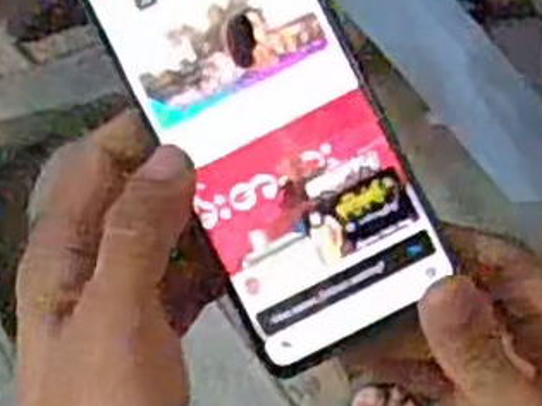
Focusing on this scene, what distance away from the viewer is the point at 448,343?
389 mm

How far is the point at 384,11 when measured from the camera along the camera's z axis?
600mm

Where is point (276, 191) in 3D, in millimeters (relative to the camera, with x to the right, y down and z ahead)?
(2, -4, 401)

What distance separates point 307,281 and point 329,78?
0.231ft

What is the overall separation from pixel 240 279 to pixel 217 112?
5.8 centimetres

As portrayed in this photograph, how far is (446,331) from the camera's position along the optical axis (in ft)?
1.274

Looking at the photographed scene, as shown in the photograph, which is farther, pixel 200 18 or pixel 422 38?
pixel 422 38

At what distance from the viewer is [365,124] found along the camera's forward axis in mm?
399

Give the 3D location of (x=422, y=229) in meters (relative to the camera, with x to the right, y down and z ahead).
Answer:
(0.052, 0.009, 0.397)

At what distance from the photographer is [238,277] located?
405 millimetres

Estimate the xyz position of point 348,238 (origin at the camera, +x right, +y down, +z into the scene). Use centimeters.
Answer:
(2.7, 1.2, 40.1)

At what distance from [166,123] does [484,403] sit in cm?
14.5

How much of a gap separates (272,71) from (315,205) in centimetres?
4.9

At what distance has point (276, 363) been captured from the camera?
1.328 ft

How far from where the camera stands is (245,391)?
4.547 ft

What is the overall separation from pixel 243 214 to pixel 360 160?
0.146 ft

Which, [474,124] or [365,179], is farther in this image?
[474,124]

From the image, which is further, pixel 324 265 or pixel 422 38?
pixel 422 38

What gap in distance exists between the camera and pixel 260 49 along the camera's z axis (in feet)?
1.315

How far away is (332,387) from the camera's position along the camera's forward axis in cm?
135.1

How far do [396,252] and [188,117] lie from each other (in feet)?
0.282
